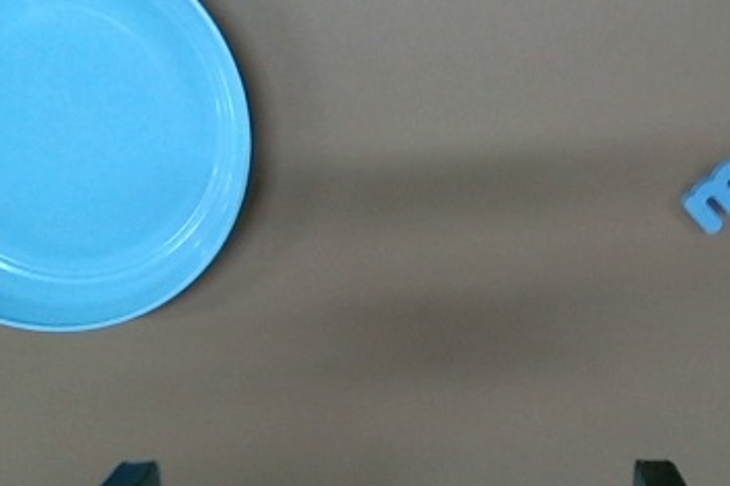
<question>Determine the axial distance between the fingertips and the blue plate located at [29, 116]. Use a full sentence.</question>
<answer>For the fingertips to be even with the blue plate located at [29, 116], the arm must advance 8.9 in.</answer>
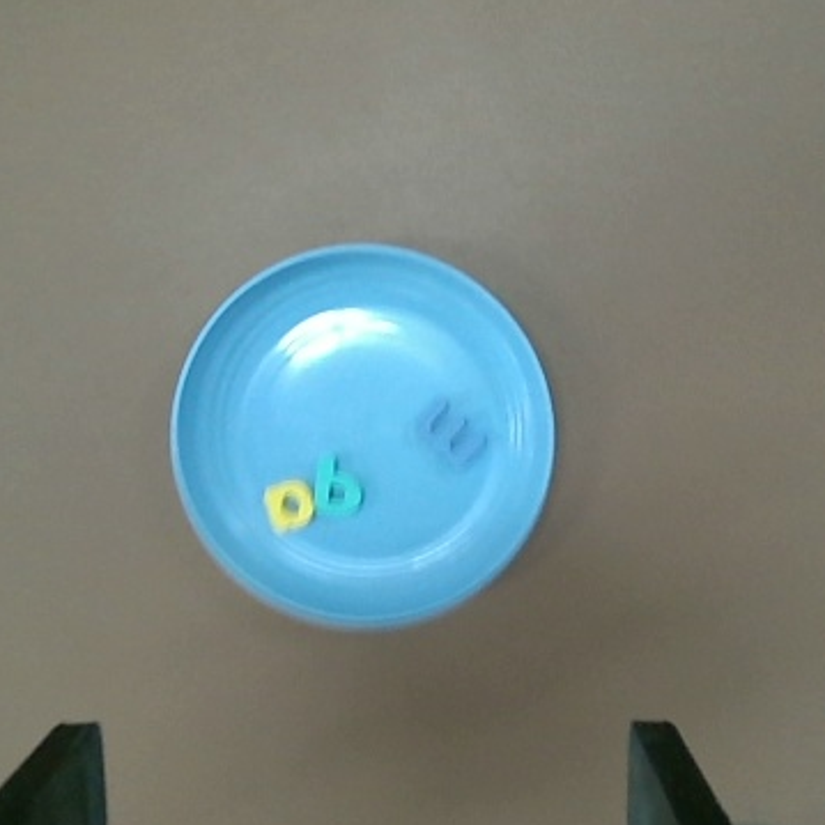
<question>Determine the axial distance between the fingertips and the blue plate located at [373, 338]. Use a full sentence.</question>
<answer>For the fingertips to be even with the blue plate located at [373, 338], the arm must advance 12.5 in.</answer>
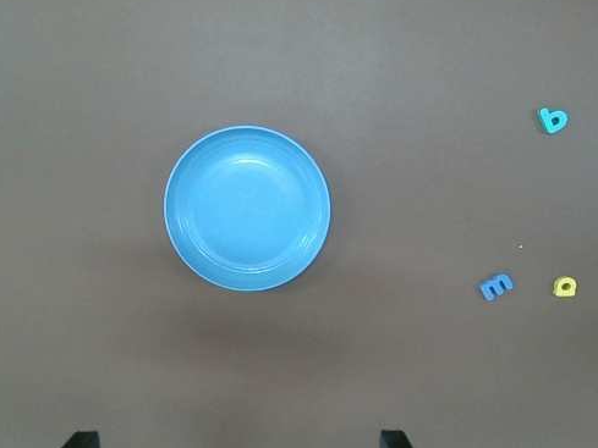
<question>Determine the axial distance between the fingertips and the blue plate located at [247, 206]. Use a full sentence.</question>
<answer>For the fingertips to be even with the blue plate located at [247, 206], the arm must advance 16.7 in.</answer>
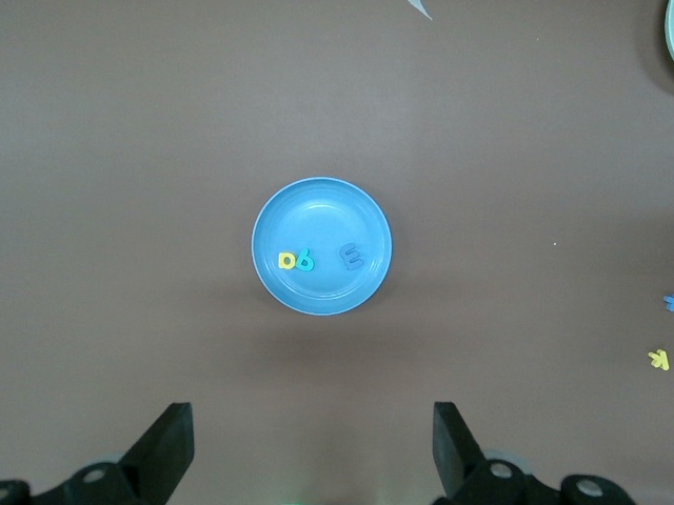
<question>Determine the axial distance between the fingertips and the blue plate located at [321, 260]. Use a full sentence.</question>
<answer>For the fingertips to be even with the blue plate located at [321, 260], the arm must advance 17.2 in.</answer>
